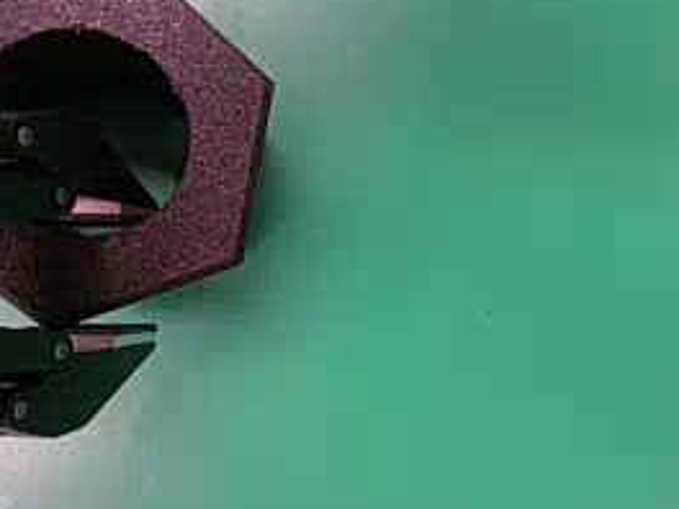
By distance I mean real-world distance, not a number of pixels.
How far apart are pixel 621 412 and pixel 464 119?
186mm

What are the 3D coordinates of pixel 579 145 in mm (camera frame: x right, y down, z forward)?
(136, -62, 306)

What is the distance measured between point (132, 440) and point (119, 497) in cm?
2.9

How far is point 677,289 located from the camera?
305 mm

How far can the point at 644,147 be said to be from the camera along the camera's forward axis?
12.14 inches

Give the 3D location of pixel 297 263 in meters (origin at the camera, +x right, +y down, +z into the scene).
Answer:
(-0.021, 0.005, 0.289)

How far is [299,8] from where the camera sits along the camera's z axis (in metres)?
0.30

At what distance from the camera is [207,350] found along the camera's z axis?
11.25 inches

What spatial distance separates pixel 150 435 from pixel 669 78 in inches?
13.65

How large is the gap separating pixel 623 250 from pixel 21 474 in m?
0.34

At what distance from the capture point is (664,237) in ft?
1.00

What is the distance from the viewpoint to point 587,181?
1.003 ft

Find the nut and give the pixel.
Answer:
(219, 168)

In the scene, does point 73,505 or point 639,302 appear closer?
point 73,505

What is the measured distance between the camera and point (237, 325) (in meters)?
0.29

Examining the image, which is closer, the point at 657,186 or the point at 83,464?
the point at 83,464

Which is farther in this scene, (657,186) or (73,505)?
(657,186)

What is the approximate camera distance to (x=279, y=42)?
0.30 meters
